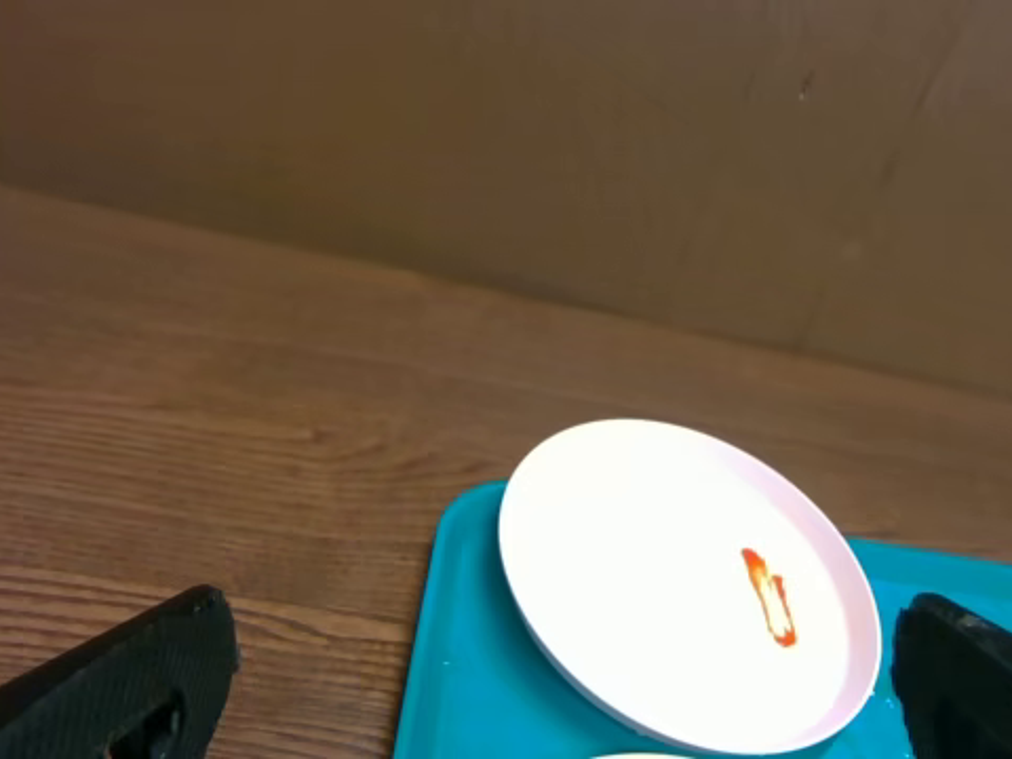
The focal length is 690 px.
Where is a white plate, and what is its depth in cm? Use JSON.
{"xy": [639, 504], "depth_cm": 37.2}
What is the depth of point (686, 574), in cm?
34.5
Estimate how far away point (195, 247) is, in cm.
54.0
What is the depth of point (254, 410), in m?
0.39
